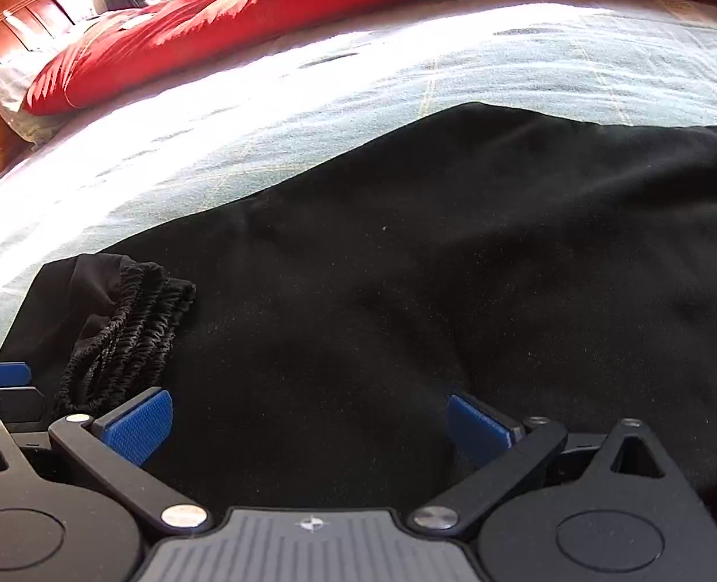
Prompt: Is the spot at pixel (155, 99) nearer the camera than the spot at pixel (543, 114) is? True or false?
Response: False.

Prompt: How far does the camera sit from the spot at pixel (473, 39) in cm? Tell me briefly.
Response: 38.2 centimeters from the camera.

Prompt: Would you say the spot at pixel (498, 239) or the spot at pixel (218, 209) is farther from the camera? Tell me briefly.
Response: The spot at pixel (218, 209) is further.

